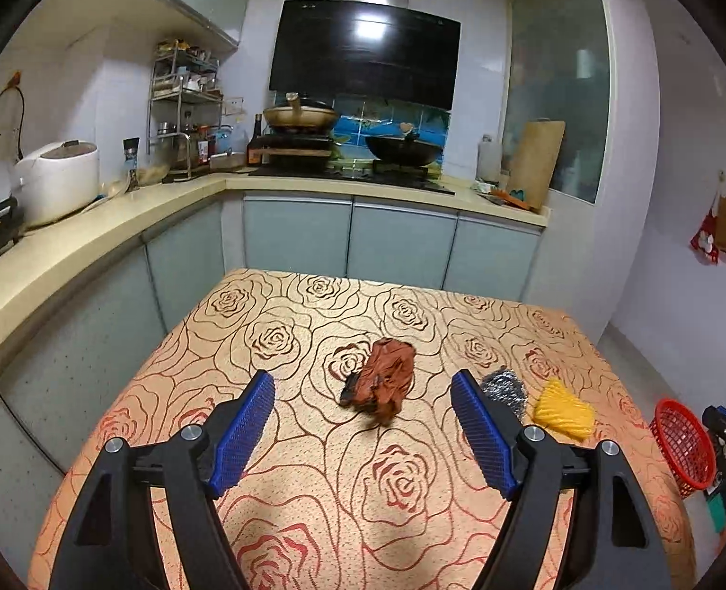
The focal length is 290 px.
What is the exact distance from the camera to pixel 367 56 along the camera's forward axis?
0.992 meters

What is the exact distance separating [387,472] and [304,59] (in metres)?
1.458

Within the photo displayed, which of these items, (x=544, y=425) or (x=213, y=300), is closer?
(x=544, y=425)

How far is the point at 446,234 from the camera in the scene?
976mm

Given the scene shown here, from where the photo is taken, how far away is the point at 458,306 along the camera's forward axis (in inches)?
18.22

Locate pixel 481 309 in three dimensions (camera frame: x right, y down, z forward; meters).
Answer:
(0.198, 0.023, 0.461)

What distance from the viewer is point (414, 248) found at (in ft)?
3.260

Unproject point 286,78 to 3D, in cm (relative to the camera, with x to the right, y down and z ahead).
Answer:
(-34.1, -97.9, 101.8)

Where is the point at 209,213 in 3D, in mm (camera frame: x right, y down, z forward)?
(-469, -252, 782)

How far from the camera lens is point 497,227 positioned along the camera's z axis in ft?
3.190

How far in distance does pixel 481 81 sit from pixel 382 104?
0.560 meters

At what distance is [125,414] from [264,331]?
0.201m

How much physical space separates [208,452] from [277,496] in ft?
0.506

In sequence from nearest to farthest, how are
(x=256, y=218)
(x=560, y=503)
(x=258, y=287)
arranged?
(x=560, y=503), (x=258, y=287), (x=256, y=218)

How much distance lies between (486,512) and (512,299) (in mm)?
1108

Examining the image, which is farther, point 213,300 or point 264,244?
point 264,244

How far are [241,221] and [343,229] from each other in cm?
35.0

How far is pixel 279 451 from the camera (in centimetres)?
21.1

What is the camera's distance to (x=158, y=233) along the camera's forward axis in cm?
51.6

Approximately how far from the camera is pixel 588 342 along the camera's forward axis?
405mm

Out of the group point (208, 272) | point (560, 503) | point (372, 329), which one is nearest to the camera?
point (560, 503)

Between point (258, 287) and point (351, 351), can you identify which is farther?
point (258, 287)

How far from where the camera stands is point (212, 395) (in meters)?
0.248
